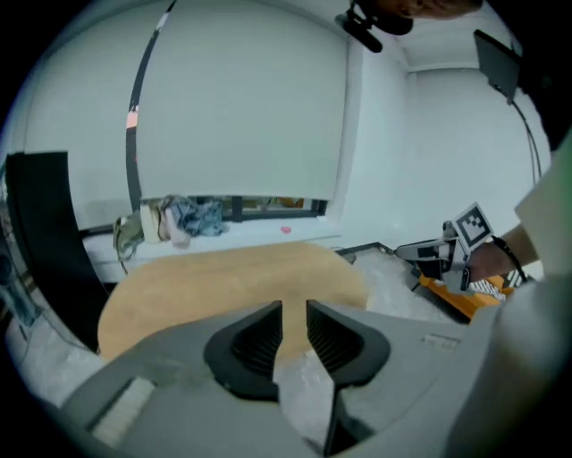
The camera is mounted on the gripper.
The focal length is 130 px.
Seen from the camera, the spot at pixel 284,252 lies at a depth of 646 mm.
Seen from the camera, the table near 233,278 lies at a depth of 448 mm.
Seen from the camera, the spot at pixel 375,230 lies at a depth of 1600 mm.
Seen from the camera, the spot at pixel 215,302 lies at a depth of 346 mm.
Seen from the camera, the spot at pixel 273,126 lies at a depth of 842 mm.
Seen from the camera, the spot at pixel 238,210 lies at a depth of 1070 mm.
